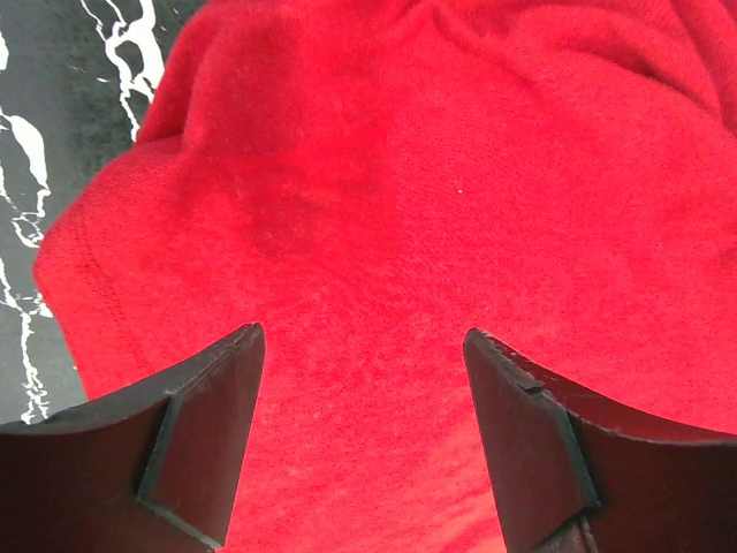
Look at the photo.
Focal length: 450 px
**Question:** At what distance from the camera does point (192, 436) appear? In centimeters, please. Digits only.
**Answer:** 9

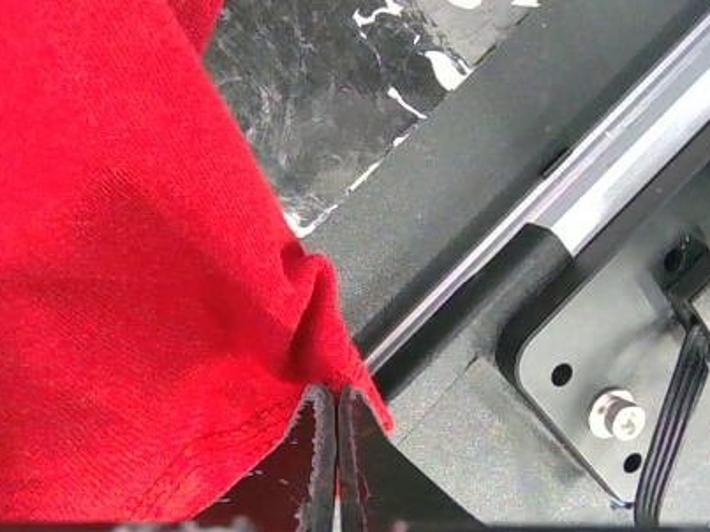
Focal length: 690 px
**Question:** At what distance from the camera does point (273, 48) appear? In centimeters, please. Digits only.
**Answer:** 14

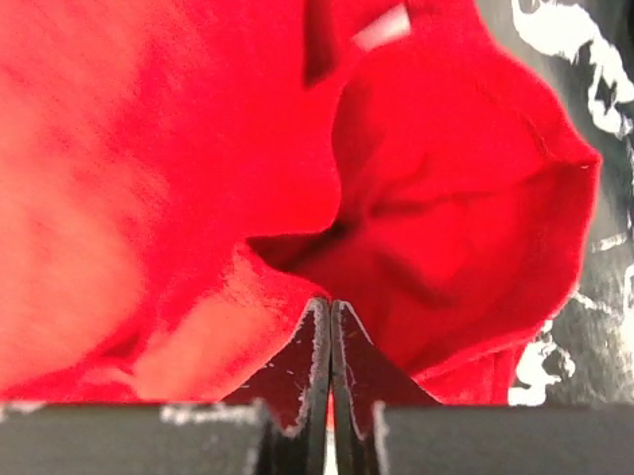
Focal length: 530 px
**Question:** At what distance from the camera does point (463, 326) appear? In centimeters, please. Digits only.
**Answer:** 21

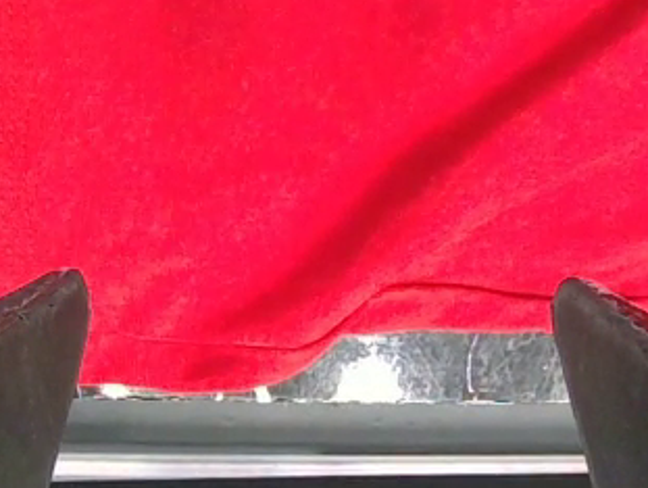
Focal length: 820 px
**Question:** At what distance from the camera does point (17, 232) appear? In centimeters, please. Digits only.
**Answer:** 23

